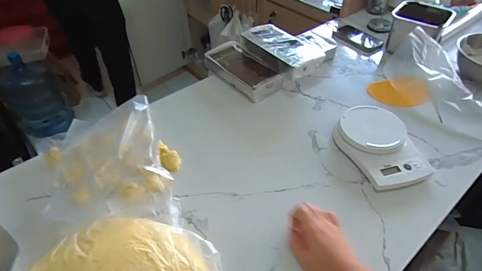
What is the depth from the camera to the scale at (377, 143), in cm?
58.9
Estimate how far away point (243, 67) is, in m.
0.754
